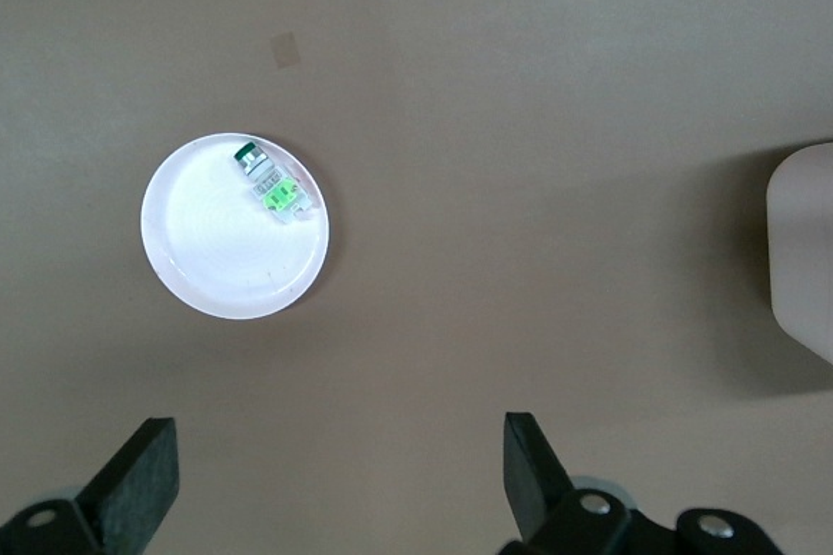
how far sideways is the plate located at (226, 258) from the tool tip
Give it in millimeters. A rough figure will do. Don't use digits. one hundred forty-five millimetres left
